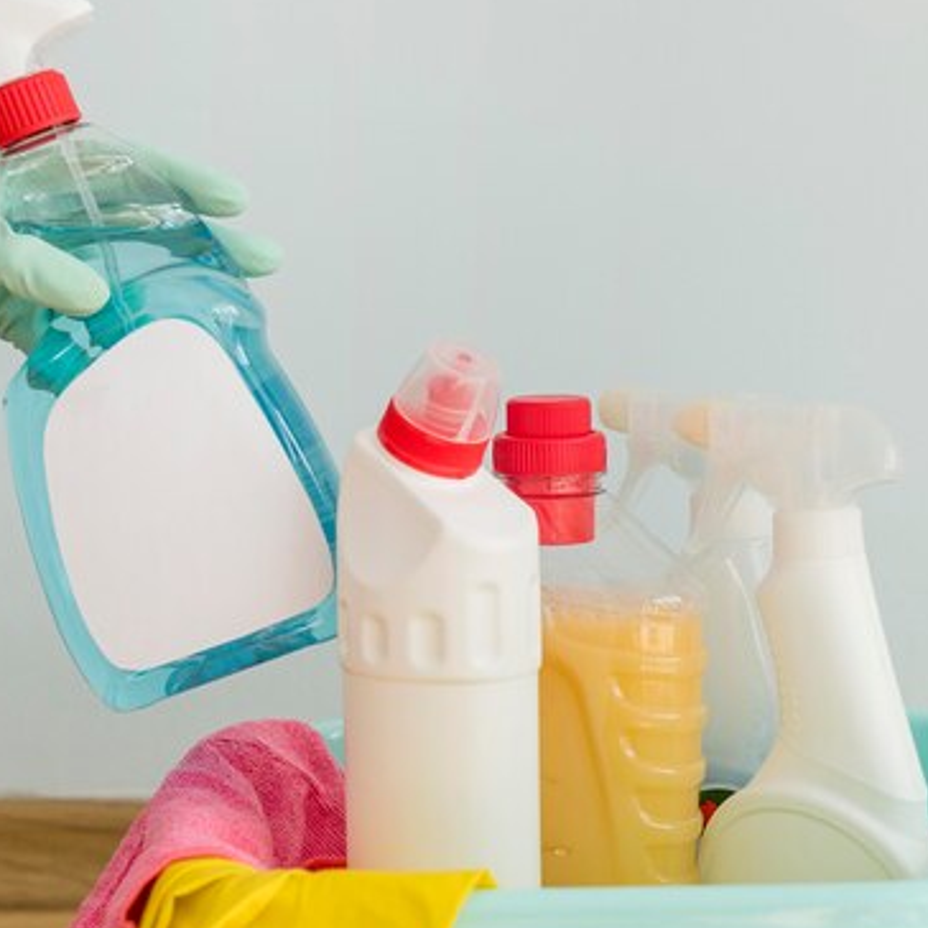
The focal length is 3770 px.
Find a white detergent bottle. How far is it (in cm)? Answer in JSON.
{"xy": [439, 636], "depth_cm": 137.4}
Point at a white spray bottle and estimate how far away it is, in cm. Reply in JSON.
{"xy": [822, 666], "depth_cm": 142.4}
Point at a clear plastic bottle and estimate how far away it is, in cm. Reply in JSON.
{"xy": [605, 661], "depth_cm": 145.2}
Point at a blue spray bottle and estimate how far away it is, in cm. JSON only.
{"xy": [133, 381], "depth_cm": 144.3}
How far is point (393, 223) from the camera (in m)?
1.843
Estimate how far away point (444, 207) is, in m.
1.839
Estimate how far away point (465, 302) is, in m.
1.841
